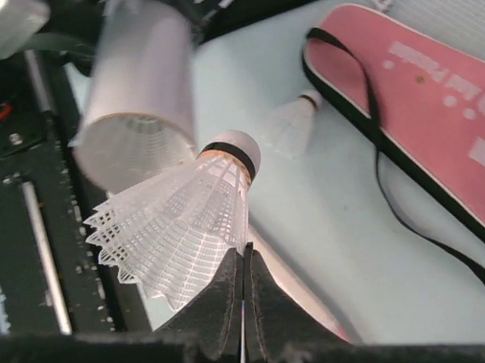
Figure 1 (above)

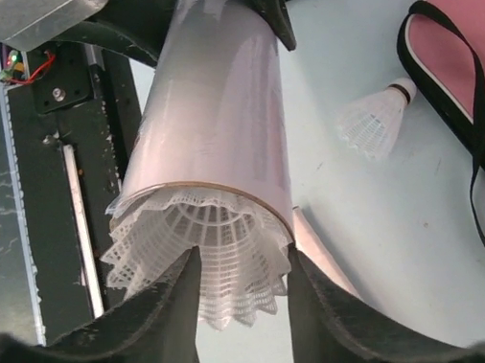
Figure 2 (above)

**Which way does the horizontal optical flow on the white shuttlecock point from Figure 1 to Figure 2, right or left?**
Right.

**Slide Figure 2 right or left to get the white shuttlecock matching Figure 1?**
Left.

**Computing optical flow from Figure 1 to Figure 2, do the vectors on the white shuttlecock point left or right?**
Right.

